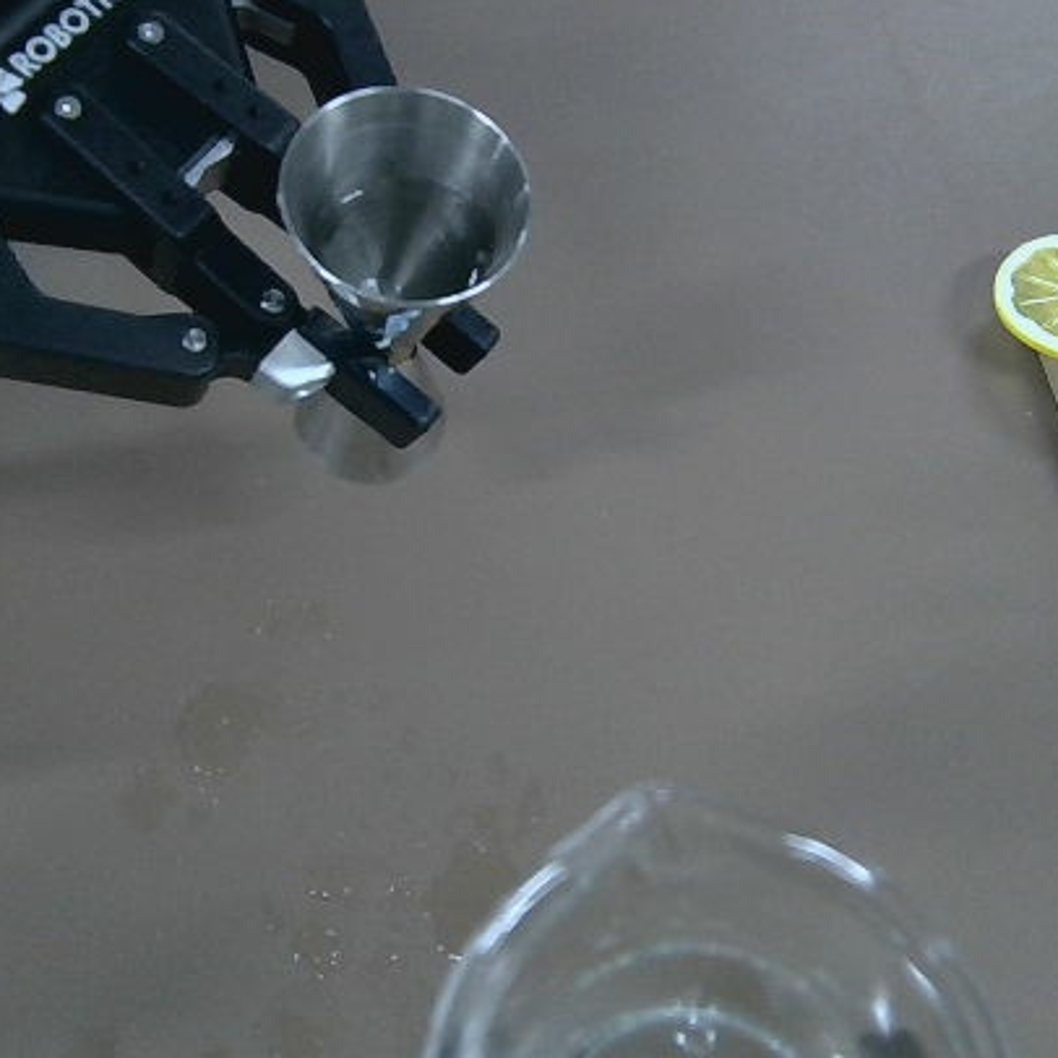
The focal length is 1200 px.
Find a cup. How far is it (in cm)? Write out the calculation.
Position in the image: (402, 186)
Opposite edges: (324, 104), (481, 292)
Apparent size = sqrt((481 - 324)**2 + (292 - 104)**2) = 245 px
True size ~ 4.9 cm
Depth = focal length * true size / apparent size = 1200 * 4.9 / 245 = 24.0 cm
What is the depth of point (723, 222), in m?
0.503
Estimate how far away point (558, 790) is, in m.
0.391
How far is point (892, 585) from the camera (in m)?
0.426
